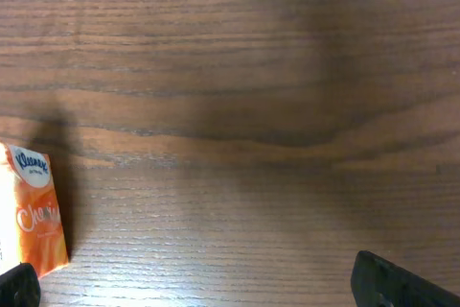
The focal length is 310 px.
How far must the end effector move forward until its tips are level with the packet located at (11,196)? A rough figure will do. 6 cm
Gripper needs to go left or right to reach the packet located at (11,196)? left
